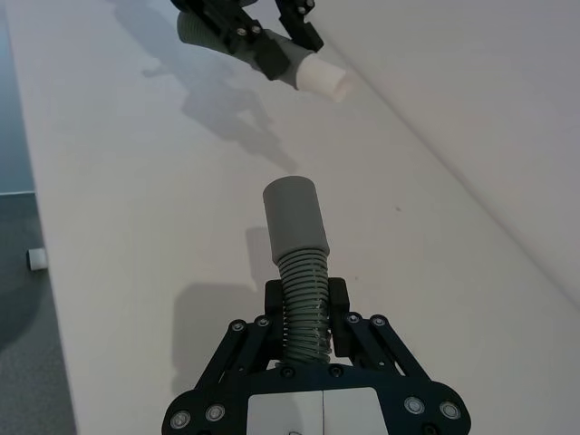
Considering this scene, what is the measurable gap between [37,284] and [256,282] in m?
0.847

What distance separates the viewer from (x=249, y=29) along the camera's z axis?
20.2 centimetres

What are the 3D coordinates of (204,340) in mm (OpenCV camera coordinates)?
(-61, 85, 246)

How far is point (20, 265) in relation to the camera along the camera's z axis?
2.885 ft

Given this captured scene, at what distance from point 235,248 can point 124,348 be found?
106 mm

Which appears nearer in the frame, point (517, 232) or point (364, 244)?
point (364, 244)

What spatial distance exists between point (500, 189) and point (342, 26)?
367 millimetres

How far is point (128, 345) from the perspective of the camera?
8.93 inches

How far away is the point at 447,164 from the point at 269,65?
1.260 feet

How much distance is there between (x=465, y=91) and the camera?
472mm

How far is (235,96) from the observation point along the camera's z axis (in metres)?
0.397

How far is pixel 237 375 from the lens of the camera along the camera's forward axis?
0.123 m

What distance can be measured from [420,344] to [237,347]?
8.02 inches

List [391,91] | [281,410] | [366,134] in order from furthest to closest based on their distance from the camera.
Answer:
[391,91] > [366,134] > [281,410]

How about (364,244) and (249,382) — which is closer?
(249,382)

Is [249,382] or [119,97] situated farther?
[119,97]

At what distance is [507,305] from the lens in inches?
13.88

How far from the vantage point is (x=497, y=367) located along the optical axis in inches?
11.98

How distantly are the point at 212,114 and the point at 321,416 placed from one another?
12.91 inches

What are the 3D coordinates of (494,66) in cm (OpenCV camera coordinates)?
(25.0, -18.7, 43.6)

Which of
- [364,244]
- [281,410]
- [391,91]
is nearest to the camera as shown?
[281,410]

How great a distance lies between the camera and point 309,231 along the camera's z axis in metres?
0.163

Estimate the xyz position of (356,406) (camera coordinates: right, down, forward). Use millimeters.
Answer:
(19, 55, 103)
